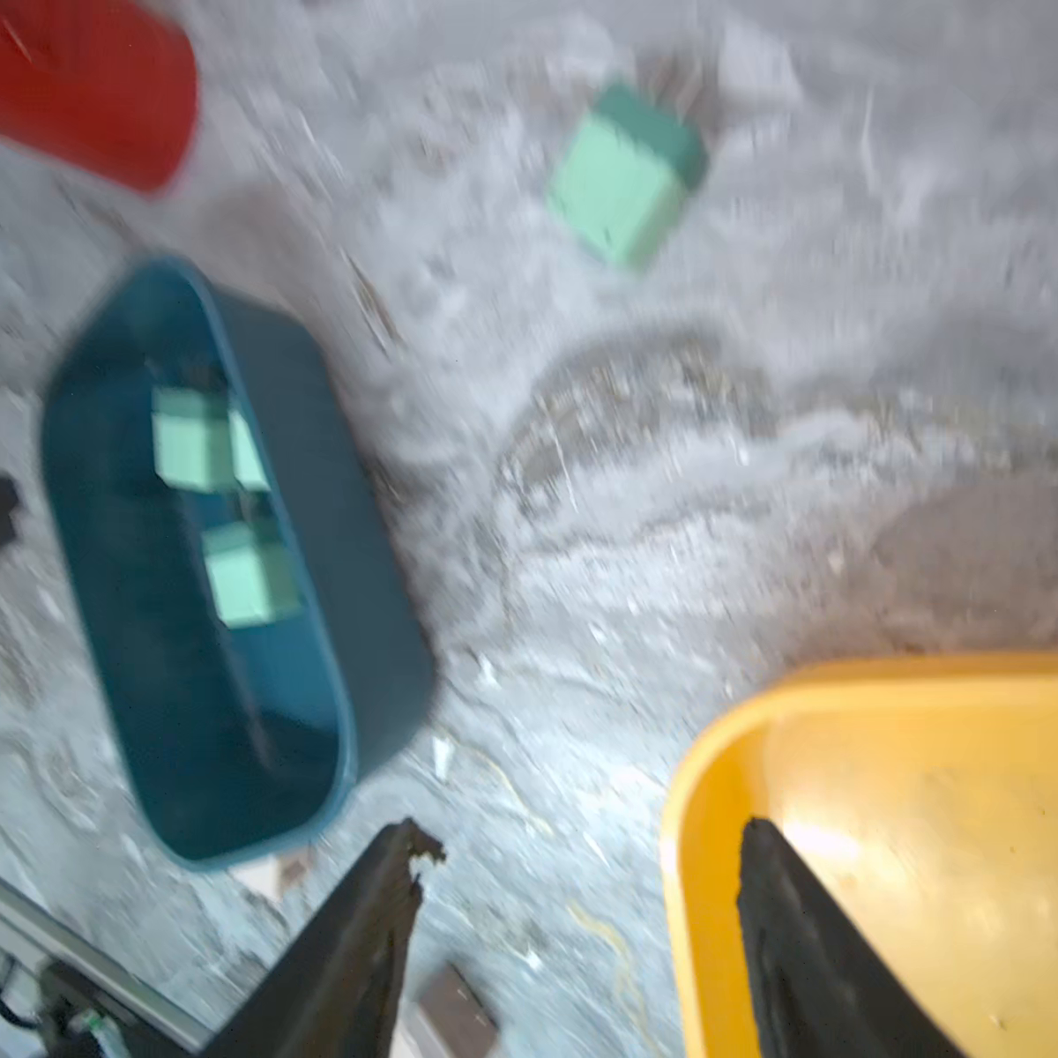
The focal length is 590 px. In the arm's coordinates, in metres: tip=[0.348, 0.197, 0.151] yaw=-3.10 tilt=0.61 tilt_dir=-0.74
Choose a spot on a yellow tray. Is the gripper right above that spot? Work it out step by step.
Yellow tray: at (1053, 870)
Where the gripper would land: (758, 652)
Error right in the image ≈ 0.091 m
Error up in the image ≈ -0.054 m
Image right, in the arm's axes = (cos(yaw), sin(yaw)) = (cos(-3.10), sin(-3.10)) = (-0.999, -0.042)
Image up, in the arm's axes = (-sin(yaw), cos(yaw)) = (0.042, -0.999)
Move = error right × image right + error up × image up = 0.091 × (-0.999, -0.042) + (-0.054) × (0.042, -0.999) = (-0.093, 0.050) m
Target = tip + move = (0.348, 0.197) + (-0.093, 0.050) = (0.255, 0.247) m
Length of the move = √((-0.093)² + 0.050²) = 0.106 m
Lined up (within 0.02 m)? 0.106 ≥ 0.02, so no
